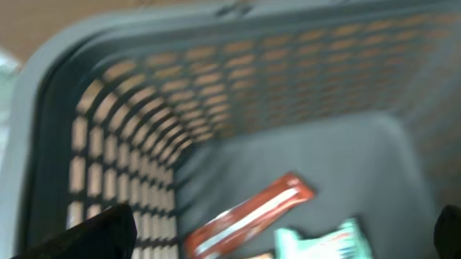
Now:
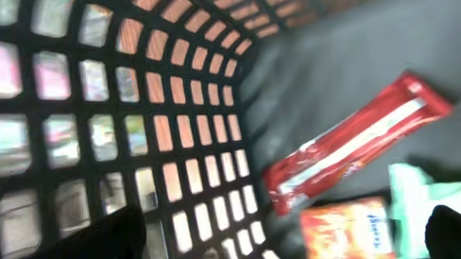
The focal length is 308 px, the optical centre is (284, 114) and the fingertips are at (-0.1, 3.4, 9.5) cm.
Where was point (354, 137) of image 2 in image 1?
[255, 209]
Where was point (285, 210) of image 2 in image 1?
out of view
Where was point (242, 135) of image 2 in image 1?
[174, 206]
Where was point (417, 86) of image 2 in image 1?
[295, 180]
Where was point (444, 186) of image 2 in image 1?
[308, 241]
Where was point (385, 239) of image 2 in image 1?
out of view
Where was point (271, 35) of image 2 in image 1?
[206, 139]
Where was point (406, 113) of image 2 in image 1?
[288, 196]
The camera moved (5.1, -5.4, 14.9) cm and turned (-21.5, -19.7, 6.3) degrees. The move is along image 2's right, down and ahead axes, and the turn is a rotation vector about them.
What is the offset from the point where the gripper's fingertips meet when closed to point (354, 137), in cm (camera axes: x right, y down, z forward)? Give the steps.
Same point in image 1: (255, 209)
Lens distortion: small
With the camera's turn undone = (255, 209) rotated by (21.5, 19.7, -6.3) degrees = (367, 87)
Parallax in y = 87 - 137 = -50 px
Pixels from centre = 87 - 114 = -27 px
Depth = (focal length * move down - pixels from centre * move ahead) / parallax = (308 * (-5.4) - (-27) * 14.9) / (-50) = (-1663.2 - (-402.3)) / (-50) = -1260.9 / (-50) = 25.2 cm
Right of the camera = (x - centre x) * depth / focal length = (354 - 284) * 25.2 / 308 = 5.7 cm
Down from the camera = (y - centre y) * depth / focal length = (137 - 114) * 25.2 / 308 = 1.9 cm
Offset = (right, down, depth) - fingertips = (5.7, 1.9, 25.2) - (-0.1, 3.4, 9.5) = (5.8, -1.5, 15.7) cm
If I closed now, would that point be between the fingertips? no
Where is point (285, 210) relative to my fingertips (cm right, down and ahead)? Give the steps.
Same point in image 1: out of view, so can't triangulate
Depth by eye ~ 28.5 cm
Right of the camera = (x - centre x) * depth / focal length = (285 - 284) * 28.5 / 308 = 0.1 cm
Down from the camera = (y - centre y) * depth / focal length = (210 - 114) * 28.5 / 308 = 8.9 cm
Offset = (right, down, depth) - fingertips = (0.1, 8.9, 28.5) - (-0.1, 3.4, 9.5) = (0.2, 5.5, 19.0) cm
If I closed now, would that point be between the fingertips? no
